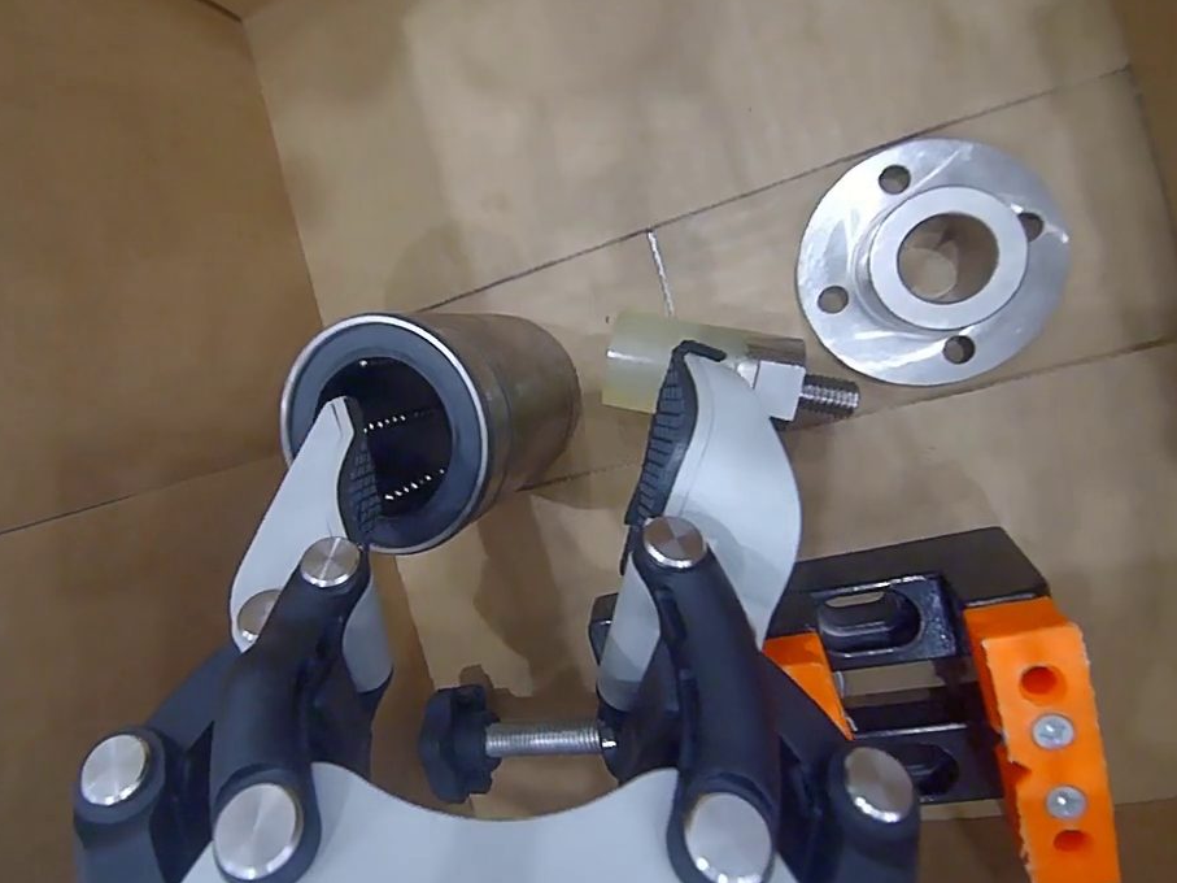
Can I get the width of the silver flange at 931,268 in cm? A rough figure will do.
Answer: Probably around 6 cm.
Estimate the distance between the camera and the cylinder at 469,407. [cm] A rough figure will do.
Answer: 12 cm, roughly.
How far does the camera sit from the silver flange at 931,268 in cm? A rough figure will do.
Answer: I'd estimate 15 cm.
